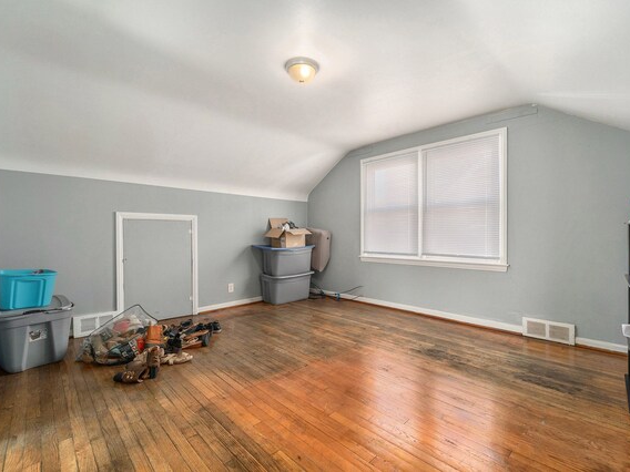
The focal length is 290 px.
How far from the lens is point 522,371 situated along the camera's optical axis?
2.21 metres

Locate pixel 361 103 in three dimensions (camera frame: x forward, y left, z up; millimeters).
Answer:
(3010, -486, 1379)

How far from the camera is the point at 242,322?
3.59 metres

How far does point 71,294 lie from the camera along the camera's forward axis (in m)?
3.13

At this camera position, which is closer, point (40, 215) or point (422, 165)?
point (40, 215)

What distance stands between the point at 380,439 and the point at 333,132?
11.0ft

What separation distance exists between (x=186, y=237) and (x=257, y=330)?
163 centimetres

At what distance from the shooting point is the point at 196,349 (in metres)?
2.78

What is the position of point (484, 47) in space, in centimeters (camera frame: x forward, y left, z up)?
(198, -118, 131)

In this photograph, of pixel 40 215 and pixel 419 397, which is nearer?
pixel 419 397

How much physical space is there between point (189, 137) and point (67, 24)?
147 cm

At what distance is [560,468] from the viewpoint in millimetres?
1281

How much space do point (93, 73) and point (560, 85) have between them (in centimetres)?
372

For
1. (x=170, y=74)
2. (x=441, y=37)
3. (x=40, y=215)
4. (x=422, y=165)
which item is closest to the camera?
(x=441, y=37)

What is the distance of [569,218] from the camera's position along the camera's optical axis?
107 inches

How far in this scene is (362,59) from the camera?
221cm

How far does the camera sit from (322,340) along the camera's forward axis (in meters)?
2.96

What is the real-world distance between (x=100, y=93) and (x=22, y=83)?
0.49 metres

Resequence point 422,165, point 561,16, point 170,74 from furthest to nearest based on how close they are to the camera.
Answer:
point 422,165, point 170,74, point 561,16

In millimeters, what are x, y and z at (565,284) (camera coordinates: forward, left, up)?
(2742, -2434, -470)

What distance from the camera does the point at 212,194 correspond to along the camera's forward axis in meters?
4.21

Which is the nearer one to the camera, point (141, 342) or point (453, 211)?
point (141, 342)

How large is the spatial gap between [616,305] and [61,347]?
4792 millimetres
